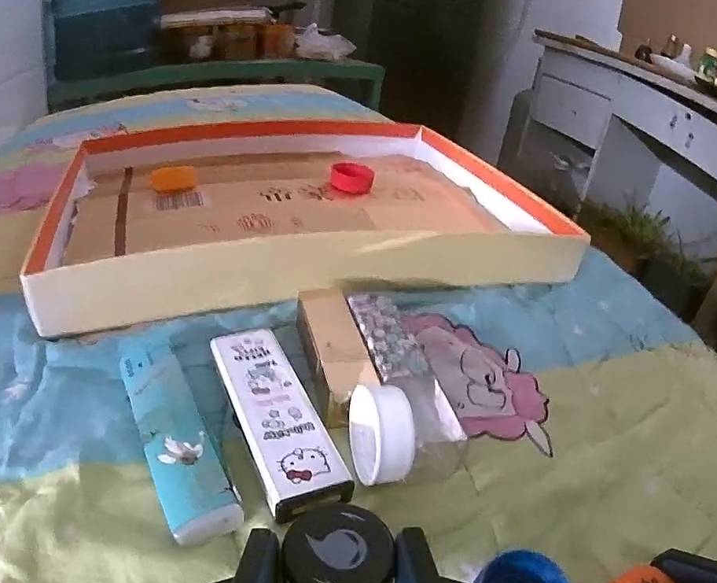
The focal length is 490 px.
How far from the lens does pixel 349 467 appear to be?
0.479 feet

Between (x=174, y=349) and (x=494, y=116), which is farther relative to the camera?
(x=494, y=116)

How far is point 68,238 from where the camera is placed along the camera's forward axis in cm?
24.3

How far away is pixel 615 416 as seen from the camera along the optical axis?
0.187 metres

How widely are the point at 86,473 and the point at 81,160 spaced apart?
281 millimetres

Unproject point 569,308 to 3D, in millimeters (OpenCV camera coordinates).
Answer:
(120, 4, 259)

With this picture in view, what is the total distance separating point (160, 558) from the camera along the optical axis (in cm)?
10.9

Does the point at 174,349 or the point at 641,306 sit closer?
the point at 174,349

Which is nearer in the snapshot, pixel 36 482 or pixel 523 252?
pixel 36 482

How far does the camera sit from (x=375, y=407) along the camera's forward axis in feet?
0.447

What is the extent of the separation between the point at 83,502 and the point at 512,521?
0.445 feet

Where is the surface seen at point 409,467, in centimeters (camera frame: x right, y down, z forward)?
(1.5, 5.1, 13.5)

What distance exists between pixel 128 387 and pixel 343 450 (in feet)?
0.264

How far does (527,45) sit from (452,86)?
450 millimetres

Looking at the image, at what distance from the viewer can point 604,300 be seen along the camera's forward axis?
27.7 centimetres

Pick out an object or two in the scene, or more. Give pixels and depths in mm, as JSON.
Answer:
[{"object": "orange cap", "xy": [174, 179], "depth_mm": 299}, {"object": "tan box", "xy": [333, 348], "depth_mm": 171}, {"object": "red cap", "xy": [351, 177], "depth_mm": 323}, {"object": "black round lid", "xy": [339, 561], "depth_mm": 103}, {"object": "white lid", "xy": [384, 435], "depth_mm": 132}, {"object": "white cartoon-print box", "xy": [278, 423], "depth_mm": 145}]

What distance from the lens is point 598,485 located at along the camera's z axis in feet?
0.501

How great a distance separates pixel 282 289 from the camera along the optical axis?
21.4 cm
